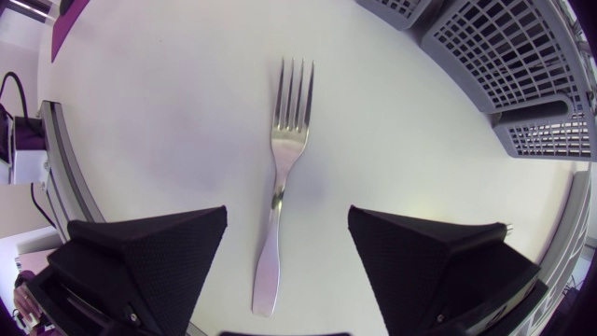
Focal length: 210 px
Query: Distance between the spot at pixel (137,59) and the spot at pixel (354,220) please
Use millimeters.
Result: 226 mm
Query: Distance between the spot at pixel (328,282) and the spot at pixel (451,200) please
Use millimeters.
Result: 115 mm
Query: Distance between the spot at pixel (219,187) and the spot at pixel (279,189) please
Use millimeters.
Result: 43 mm
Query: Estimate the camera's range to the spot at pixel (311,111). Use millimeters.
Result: 138 mm
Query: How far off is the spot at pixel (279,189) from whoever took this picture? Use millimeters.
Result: 141 mm
